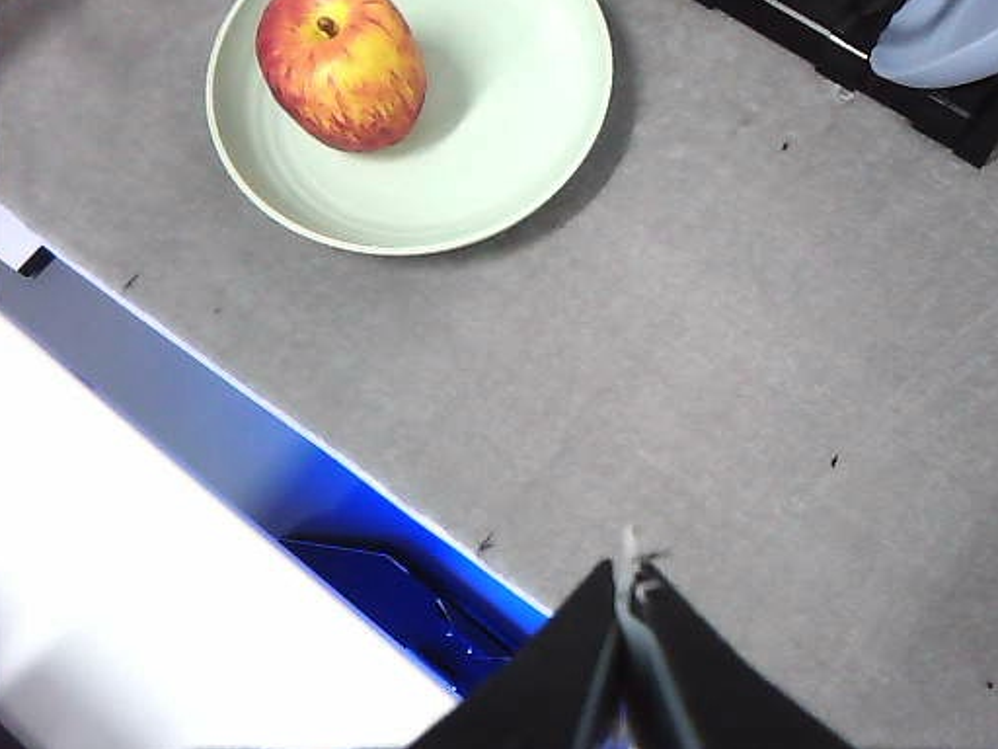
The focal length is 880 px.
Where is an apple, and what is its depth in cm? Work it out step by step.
Pixel: (342, 63)
Edge pixels: (290, 115), (397, 9)
Size in the image = sqrt((397 - 290)**2 + (115 - 9)**2) = 151 px
Real size ~ 6.8 cm
Depth = focal length * real size / size in the image = 880 * 6.8 / 151 = 39.6 cm
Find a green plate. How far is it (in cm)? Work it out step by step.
Pixel: (505, 20)
Edge pixels: (207, 101), (607, 101)
Size in the image = 607 - 207 = 400 px
Real size ~ 19.1 cm
Depth = focal length * real size / size in the image = 880 * 19.1 / 400 = 42.0 cm
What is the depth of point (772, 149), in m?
0.449
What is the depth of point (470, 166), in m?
0.442
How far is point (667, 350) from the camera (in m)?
0.419
